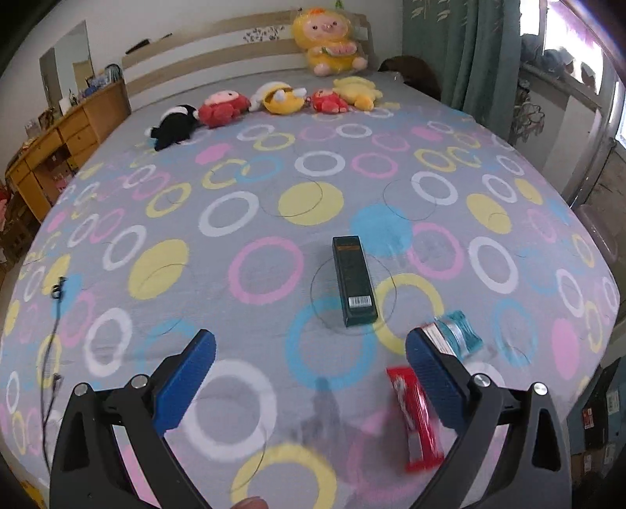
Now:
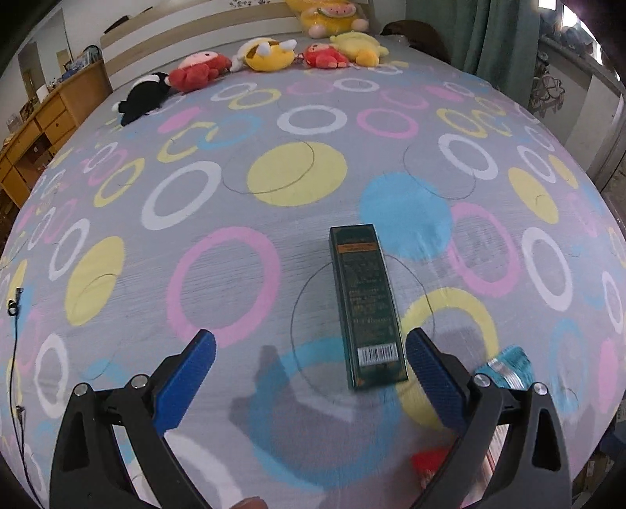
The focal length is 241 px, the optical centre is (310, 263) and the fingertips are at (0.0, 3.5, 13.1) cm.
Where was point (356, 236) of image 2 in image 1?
[348, 242]
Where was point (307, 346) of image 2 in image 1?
[320, 300]
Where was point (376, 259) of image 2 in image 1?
[360, 255]
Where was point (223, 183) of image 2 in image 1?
[261, 208]
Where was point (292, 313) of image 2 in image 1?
[311, 284]
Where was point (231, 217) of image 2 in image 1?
[269, 231]
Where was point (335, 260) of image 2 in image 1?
[335, 255]
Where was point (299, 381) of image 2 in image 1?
[315, 319]
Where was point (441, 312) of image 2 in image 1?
[401, 287]
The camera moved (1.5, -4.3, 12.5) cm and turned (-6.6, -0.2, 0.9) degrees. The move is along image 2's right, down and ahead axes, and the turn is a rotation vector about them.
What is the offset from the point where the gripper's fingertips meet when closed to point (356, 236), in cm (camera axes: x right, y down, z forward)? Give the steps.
Same point in image 1: (348, 242)
Lens distortion: small
Without the rotation = (348, 242) rotated by (6.6, 0.2, -0.9) degrees = (349, 213)
Disparity in y = 213 - 236 = -23 px
Pixels from centre = 213 - 263 = -50 px
Depth = (focal length × move down - pixels from centre × move ahead) / disparity = (241 × (-4.3) - (-50) × 12.5) / (-23) = (-1036.3 - (-625)) / (-23) = -411.3 / (-23) = 17.9 cm
Right of the camera = (x - centre x) × depth / focal length = (356 - 310) × 17.9 / 241 = 3.4 cm
Down from the camera = (y - centre y) × depth / focal length = (236 - 263) × 17.9 / 241 = -2.0 cm
Offset = (right, down, depth) - fingertips = (3.4, -2.0, 17.9) - (0.0, 3.5, 13.1) = (3.4, -5.5, 4.8) cm
Would the fingertips close on that exact spot? no
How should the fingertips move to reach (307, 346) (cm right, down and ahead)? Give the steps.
Same point in image 1: (320, 300)
Lens distortion: small
Without the rotation = (320, 300) rotated by (6.6, 0.2, -0.9) degrees = (321, 272)
Disparity in y = 272 - 346 = -74 px
Pixels from centre = 272 - 263 = 9 px
Depth = (focal length × move down - pixels from centre × move ahead) / disparity = (241 × (-4.3) - 9 × 12.5) / (-74) = (-1036.3 - 112.5) / (-74) = -1148.8 / (-74) = 15.5 cm
Right of the camera ≈ -0.2 cm
Down from the camera ≈ 5.6 cm
Offset = (right, down, depth) - fingertips = (-0.2, 5.6, 15.5) - (0.0, 3.5, 13.1) = (-0.2, 2.1, 2.4) cm
Would the fingertips close on that exact spot? no
